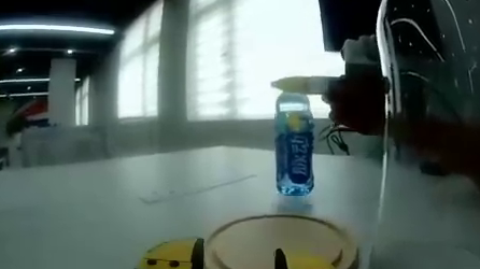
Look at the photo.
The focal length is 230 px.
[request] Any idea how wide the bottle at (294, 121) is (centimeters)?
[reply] 6.5
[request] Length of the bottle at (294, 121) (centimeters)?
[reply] 17.9
